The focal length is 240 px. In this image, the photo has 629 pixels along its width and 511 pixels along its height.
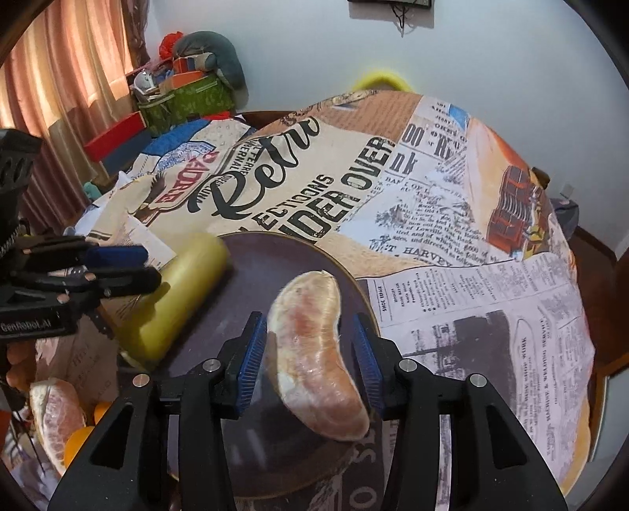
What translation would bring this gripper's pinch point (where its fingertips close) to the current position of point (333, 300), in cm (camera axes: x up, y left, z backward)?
(1.2, -1.5, -1.6)

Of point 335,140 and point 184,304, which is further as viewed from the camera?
point 335,140

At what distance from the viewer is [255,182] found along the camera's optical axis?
0.308m

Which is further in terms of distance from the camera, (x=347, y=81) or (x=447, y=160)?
(x=347, y=81)

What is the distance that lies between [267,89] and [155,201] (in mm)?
1394

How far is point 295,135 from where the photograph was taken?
0.351 m

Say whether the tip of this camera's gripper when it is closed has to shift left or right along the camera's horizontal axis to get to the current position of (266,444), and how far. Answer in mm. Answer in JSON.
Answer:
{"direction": "left", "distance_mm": 25}

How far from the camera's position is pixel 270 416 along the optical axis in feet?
0.404

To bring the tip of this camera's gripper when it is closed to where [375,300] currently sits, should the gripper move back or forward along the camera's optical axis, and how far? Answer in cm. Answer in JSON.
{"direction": "forward", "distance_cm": 3.9}

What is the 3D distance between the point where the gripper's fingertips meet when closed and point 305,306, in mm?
17

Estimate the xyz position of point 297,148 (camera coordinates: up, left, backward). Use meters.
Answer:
(0.177, 0.016, -0.355)

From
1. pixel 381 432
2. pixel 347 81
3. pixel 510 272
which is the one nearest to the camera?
pixel 381 432

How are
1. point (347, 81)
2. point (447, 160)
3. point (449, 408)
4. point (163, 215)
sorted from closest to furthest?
point (449, 408)
point (163, 215)
point (447, 160)
point (347, 81)

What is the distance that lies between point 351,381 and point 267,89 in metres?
1.626

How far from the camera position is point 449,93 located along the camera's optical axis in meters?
0.842

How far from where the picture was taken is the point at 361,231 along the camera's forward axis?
23.0cm

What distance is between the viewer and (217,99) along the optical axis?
1229 mm

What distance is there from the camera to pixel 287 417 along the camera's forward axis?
122mm

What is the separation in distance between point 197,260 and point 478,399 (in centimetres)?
17.3

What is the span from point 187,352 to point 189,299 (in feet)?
0.127

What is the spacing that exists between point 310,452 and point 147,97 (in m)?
1.836

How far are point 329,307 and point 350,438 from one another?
0.257 ft

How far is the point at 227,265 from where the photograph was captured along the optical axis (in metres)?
0.182

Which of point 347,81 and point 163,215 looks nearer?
point 163,215

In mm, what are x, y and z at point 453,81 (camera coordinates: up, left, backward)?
(877, -711, -781)

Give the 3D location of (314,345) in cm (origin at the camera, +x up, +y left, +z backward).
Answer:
(-4.8, -0.4, -13.3)

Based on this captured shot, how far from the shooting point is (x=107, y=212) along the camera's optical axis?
30.3cm
